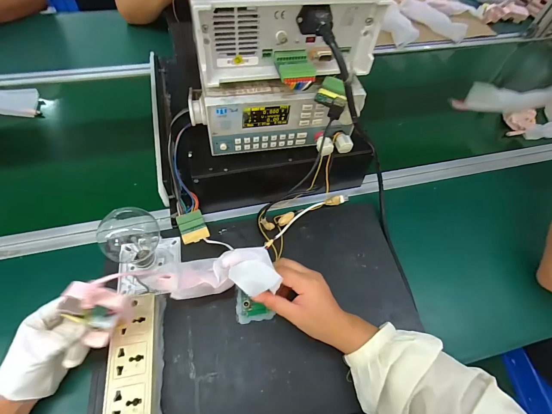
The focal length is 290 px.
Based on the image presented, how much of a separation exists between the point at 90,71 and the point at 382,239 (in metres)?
0.732

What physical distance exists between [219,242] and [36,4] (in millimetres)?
933

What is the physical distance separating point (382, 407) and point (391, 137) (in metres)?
0.904

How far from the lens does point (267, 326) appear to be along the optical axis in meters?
0.410

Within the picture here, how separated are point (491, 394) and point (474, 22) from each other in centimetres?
119.7

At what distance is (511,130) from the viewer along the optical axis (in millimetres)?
701

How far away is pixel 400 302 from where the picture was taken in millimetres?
441

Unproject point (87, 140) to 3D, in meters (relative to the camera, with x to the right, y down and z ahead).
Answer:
(-0.571, -0.201, 0.889)

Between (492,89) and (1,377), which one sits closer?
(1,377)

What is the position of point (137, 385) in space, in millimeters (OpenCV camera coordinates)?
(-160, 206, 339)

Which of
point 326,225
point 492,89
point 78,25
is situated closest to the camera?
point 326,225

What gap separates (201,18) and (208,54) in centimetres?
3.8

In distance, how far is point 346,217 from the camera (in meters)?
0.520

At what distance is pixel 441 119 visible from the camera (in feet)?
3.103

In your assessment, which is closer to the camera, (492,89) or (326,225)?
(326,225)

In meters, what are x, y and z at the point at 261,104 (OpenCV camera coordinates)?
(-0.019, -0.132, 0.376)

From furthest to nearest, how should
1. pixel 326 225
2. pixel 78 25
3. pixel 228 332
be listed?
pixel 78 25, pixel 326 225, pixel 228 332

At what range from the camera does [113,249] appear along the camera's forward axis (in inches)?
13.29

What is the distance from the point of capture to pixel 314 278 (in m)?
0.360

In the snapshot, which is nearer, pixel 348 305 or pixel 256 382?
pixel 256 382

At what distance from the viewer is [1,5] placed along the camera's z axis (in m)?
0.773

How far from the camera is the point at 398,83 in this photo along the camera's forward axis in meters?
1.000

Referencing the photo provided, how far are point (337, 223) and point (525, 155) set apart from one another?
529 millimetres
